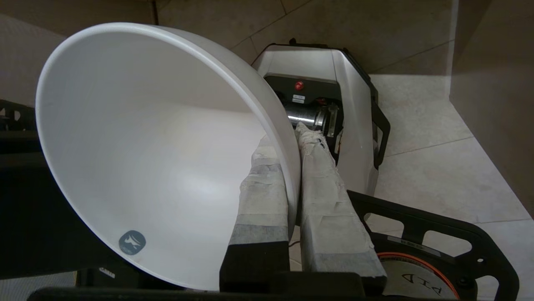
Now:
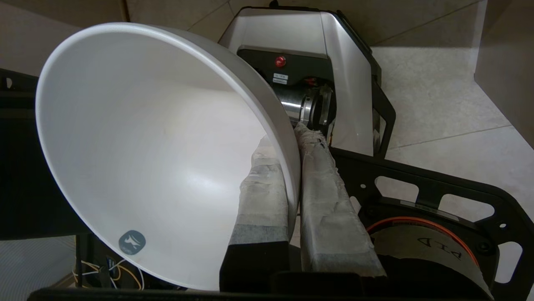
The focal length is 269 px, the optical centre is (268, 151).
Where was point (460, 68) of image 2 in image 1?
[439, 91]
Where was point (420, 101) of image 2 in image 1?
[409, 117]
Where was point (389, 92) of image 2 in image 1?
[384, 110]
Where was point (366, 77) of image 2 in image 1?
[366, 97]
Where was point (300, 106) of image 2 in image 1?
[313, 121]
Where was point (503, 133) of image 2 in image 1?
[475, 142]
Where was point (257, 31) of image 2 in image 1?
[280, 62]
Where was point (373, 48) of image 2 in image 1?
[371, 75]
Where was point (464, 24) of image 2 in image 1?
[440, 58]
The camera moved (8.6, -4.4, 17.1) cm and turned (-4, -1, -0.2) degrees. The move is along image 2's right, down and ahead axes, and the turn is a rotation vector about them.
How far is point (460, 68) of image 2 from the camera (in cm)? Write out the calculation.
Same point in image 1: (439, 91)
Lens distortion: small
Corrected for the turn = (439, 91) rotated by (4, 1, 0.2) degrees = (449, 71)
Disparity in x = 449 − 460 = -11 px
Pixels from centre = 449 − 268 = 181 px
Depth = (focal length × move right − pixels from centre × move ahead) ÷ disparity = (269 × 8.6 − 181 × 17.1) ÷ (-11) = (2313.4 − 3095.1) ÷ (-11) = -781.7 ÷ (-11) = 71.1 cm
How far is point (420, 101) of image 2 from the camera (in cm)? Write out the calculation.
Same point in image 1: (409, 117)
Lens distortion: small
Corrected for the turn = (409, 117) rotated by (4, 1, 0.2) degrees = (417, 98)
Disparity in x = 417 − 420 = -3 px, too small to triangulate
Depth ≈ 80.5 cm
